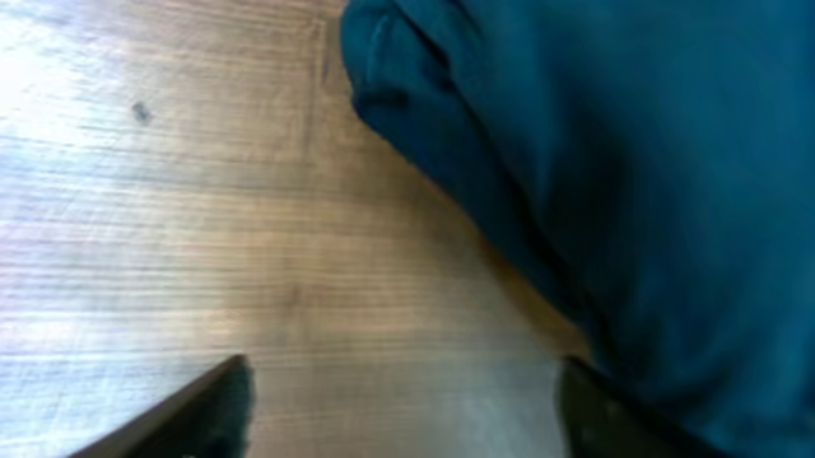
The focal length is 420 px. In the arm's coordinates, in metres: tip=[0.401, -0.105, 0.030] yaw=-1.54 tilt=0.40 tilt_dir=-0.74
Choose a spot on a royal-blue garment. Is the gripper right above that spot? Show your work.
Royal-blue garment: at (604, 118)
Going straight down, the gripper lands at: (369, 313)
Gap right in the picture ≈ 0.064 m
Gap up in the picture ≈ 0.062 m
Picture right, in the arm's axes = (cos(yaw), sin(yaw)) = (cos(-1.54), sin(-1.54)) = (0.031, -1.000)
Picture up, in the arm's axes = (-sin(yaw), cos(yaw)) = (1.000, 0.031)
Move = gap right * picture right + gap up * picture up = 0.064 * (0.031, -1.000) + 0.062 * (1.000, 0.031) = (0.064, -0.062) m
Target = tip + move = (0.401, -0.105) + (0.064, -0.062) = (0.465, -0.167) m
Length of the move = sqrt(0.064^2 + (-0.062)^2) = 0.089 m
Lined up (within 0.02 m)? 0.089 >= 0.02, so no
